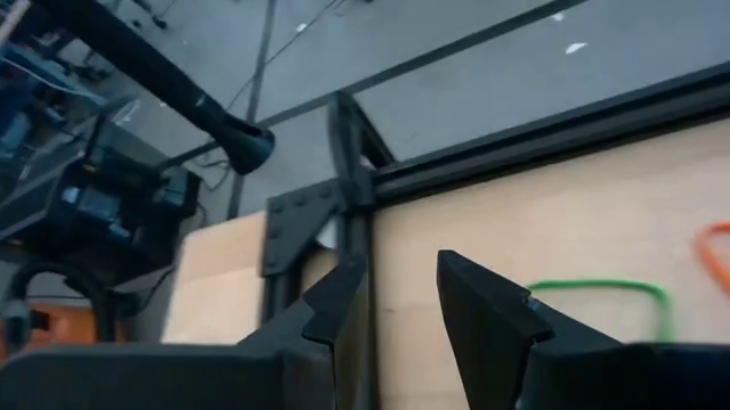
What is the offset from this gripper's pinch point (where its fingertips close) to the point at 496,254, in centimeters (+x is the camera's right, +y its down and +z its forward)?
(5.9, 0.6, 9.0)

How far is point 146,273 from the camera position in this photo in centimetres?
162.0

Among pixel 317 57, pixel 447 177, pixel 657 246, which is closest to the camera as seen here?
pixel 657 246

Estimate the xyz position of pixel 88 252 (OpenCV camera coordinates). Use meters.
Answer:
(-1.136, 0.178, 1.484)

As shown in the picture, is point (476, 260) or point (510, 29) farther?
point (510, 29)

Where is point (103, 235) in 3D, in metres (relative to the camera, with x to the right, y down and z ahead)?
(-1.037, 0.105, 1.432)

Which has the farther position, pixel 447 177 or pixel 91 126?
pixel 91 126

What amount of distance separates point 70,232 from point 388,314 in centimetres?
162.1

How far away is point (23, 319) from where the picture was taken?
1.311 metres

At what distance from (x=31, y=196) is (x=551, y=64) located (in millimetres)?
2022

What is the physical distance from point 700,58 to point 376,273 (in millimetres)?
1215

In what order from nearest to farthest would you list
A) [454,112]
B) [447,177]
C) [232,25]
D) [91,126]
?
[447,177], [454,112], [91,126], [232,25]

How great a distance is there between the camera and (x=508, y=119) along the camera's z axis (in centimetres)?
117.0

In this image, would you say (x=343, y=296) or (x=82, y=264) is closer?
(x=343, y=296)

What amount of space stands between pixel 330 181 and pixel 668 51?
121.8 cm

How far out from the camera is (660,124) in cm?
18.4

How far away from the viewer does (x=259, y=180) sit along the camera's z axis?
1653mm

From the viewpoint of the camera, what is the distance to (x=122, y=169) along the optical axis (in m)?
1.537

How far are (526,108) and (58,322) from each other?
1840 mm

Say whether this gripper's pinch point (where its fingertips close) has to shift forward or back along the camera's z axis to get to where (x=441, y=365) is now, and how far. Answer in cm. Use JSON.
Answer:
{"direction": "forward", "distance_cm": 7.8}

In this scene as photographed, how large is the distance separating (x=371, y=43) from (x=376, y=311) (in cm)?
173.2

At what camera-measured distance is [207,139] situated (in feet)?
6.454

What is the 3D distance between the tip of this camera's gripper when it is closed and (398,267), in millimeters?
114

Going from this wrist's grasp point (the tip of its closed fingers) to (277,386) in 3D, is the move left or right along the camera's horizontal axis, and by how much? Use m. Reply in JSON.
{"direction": "left", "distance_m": 0.019}

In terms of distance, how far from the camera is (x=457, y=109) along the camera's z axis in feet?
4.232

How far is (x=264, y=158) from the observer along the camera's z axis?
1.720m

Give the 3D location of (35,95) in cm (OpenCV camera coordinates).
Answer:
(-239.0, -81.7, 263.0)
